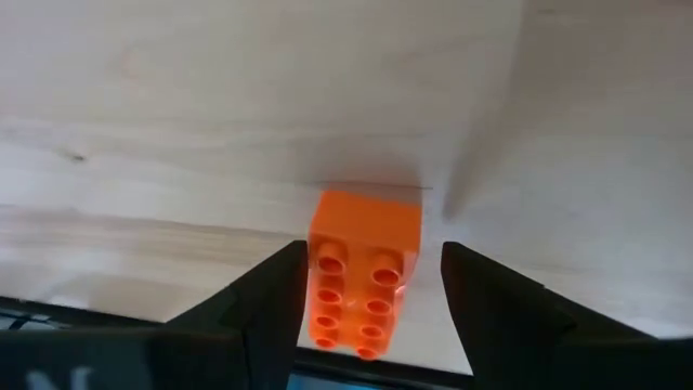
Is the orange block inside 0.024 meters of the manipulator's finger tips? Yes or no?
Yes.
